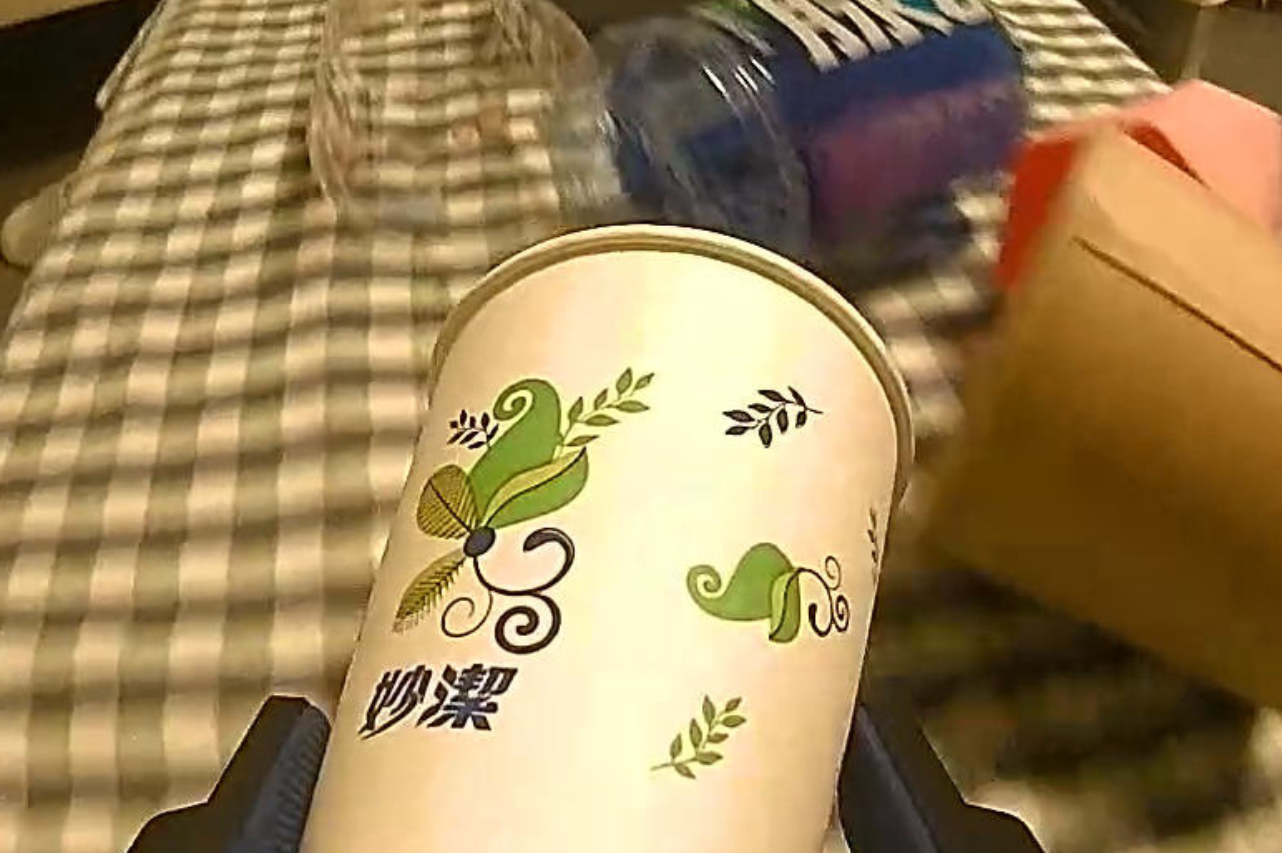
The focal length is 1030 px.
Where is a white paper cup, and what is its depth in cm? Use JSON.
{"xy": [568, 823], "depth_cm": 8.4}
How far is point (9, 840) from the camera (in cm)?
15.6
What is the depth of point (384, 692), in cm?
9.7
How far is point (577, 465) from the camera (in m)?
0.105
